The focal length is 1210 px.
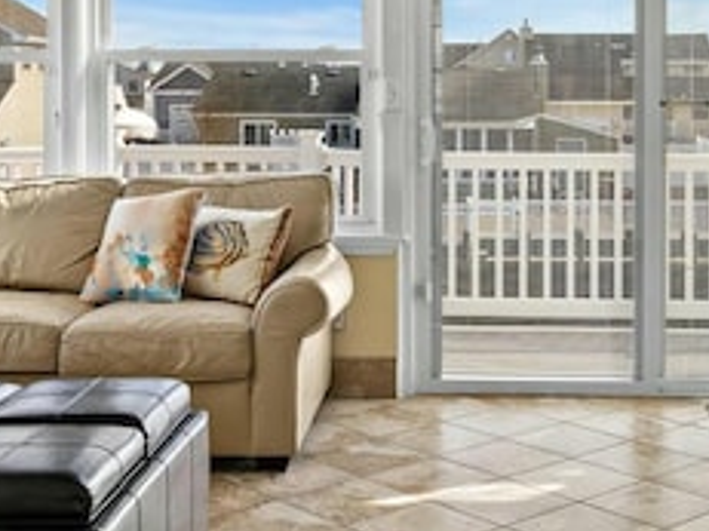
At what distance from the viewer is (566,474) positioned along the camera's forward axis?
395cm

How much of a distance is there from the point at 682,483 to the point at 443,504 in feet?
2.55

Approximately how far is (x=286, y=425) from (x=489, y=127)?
1.63m

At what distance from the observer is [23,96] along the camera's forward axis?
204 inches

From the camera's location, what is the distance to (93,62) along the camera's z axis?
16.7 ft

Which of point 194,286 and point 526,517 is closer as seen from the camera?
point 526,517

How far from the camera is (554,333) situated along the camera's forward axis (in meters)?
5.07

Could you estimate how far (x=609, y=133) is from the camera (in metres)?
4.89

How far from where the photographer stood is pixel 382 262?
4.95 meters

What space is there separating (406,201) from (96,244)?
1227 millimetres

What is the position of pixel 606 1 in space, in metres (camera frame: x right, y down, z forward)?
(1.04, -1.08, 4.81)

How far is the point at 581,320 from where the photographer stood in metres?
5.04

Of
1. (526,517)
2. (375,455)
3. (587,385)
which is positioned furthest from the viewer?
(587,385)

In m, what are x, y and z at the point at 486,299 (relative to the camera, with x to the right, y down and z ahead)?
(0.56, 0.14, 5.10)

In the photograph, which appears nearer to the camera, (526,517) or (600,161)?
(526,517)

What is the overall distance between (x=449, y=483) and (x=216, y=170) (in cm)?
188

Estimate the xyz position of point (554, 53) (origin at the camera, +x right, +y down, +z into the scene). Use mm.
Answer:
(825, -874, 4880)

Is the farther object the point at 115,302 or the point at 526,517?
the point at 115,302

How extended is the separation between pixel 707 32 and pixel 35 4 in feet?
9.23

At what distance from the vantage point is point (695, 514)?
11.7ft

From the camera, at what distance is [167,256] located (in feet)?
14.2

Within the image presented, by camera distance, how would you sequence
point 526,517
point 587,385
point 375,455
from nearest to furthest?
point 526,517, point 375,455, point 587,385

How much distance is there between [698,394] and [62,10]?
3.04m
